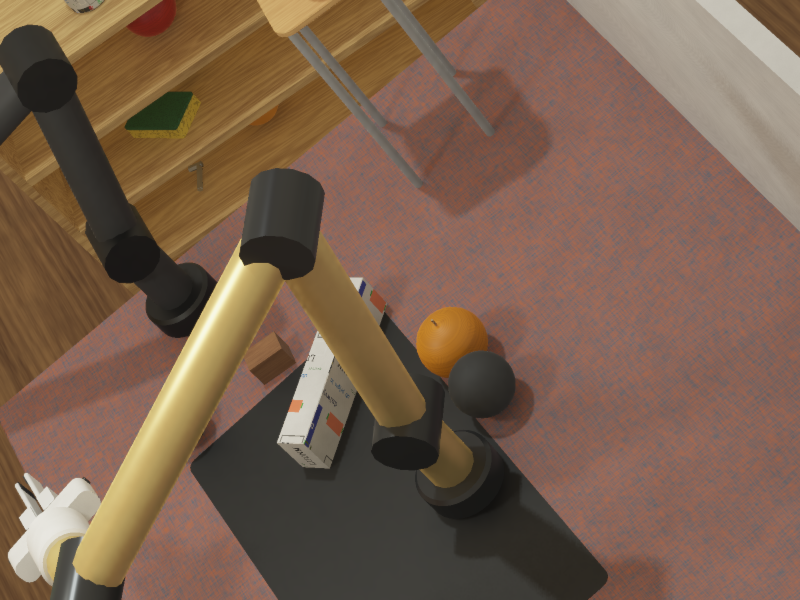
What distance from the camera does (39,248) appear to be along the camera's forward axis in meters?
3.986

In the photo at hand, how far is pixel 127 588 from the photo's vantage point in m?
2.384

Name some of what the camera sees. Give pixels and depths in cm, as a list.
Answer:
- ball (481,384): 221.7 cm

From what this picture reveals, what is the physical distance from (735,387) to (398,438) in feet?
1.052

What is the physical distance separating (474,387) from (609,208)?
0.847ft

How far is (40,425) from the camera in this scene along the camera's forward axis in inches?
101.78

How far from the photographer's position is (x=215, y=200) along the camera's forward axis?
339.6 cm

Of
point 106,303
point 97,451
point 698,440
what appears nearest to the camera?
point 698,440

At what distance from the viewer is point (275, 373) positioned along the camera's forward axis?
2.440 metres

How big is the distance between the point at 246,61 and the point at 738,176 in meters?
1.206

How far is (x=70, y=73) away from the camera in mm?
2273

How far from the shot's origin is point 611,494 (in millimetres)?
2145

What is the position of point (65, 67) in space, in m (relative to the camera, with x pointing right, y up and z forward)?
(-0.332, 0.230, 2.266)

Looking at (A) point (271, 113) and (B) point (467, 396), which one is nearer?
(B) point (467, 396)

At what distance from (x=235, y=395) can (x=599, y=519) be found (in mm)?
496

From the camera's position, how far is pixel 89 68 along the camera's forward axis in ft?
10.745

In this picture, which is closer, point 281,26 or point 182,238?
point 281,26

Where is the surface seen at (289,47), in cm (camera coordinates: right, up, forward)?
(-15.9, 36.4, 329.2)
